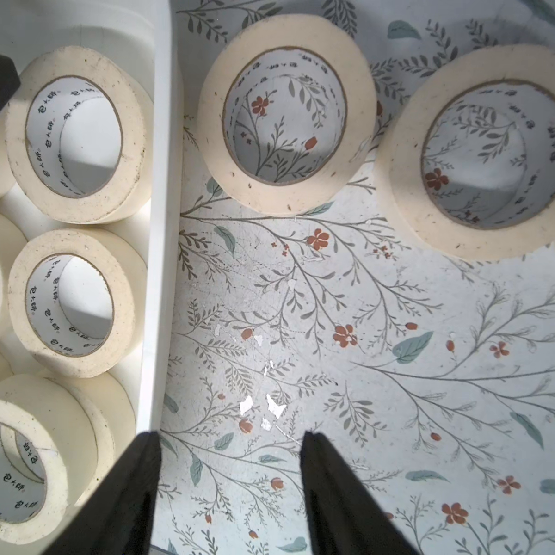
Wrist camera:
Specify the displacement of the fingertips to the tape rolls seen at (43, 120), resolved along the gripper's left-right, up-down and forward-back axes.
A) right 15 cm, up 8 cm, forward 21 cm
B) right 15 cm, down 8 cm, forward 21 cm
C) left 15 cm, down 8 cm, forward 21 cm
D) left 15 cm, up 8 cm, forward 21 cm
D
